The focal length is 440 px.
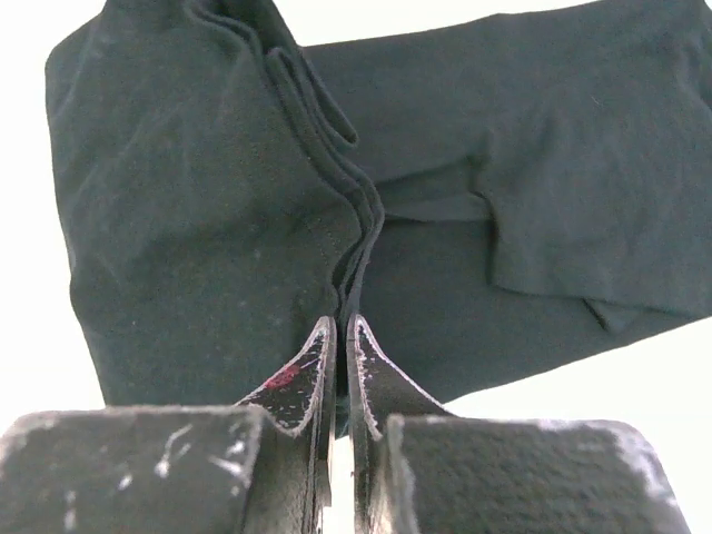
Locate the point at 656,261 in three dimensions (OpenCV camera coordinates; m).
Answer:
(0.215, -0.006, 0.308)

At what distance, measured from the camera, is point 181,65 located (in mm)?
179

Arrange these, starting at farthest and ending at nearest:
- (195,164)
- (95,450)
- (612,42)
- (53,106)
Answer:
(612,42) → (53,106) → (195,164) → (95,450)

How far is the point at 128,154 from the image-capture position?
0.189m

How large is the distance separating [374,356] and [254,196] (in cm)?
8.8

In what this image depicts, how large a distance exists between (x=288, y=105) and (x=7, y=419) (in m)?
0.201

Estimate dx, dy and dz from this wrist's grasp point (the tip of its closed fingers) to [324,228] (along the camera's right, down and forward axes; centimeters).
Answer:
(-0.8, -3.6, 1.8)

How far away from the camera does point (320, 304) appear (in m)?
0.162

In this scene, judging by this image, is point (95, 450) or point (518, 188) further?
point (518, 188)

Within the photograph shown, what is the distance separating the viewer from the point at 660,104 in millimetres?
341

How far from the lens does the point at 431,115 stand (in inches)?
11.44

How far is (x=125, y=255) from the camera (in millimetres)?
188

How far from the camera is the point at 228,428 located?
1.31 inches

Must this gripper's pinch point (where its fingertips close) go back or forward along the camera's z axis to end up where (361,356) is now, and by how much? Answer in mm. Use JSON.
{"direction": "back", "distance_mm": 41}

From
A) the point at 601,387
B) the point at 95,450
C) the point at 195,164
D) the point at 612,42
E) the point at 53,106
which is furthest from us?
the point at 612,42

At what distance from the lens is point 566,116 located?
0.318 m

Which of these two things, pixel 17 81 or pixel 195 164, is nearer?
pixel 195 164

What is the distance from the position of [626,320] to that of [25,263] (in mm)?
364

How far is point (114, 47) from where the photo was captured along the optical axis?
0.192 meters

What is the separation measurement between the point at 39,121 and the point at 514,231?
0.949 feet

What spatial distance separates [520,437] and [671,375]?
0.333m

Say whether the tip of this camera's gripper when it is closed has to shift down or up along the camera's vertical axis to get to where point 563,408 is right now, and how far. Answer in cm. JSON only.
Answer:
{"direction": "down", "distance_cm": 6.6}

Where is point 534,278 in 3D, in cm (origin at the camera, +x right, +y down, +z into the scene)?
(11.7, 0.5, 28.4)

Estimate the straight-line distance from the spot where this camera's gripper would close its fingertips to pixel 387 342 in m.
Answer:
0.108

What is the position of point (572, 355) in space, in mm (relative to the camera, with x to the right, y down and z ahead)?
(139, 55, 279)

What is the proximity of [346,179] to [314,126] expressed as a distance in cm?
2.2

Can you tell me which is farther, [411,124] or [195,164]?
[411,124]
